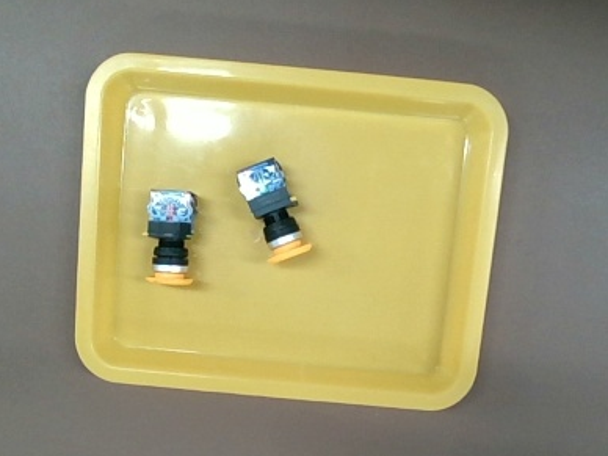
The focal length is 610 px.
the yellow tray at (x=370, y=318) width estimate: 335 millimeters
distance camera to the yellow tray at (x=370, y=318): 527 millimeters
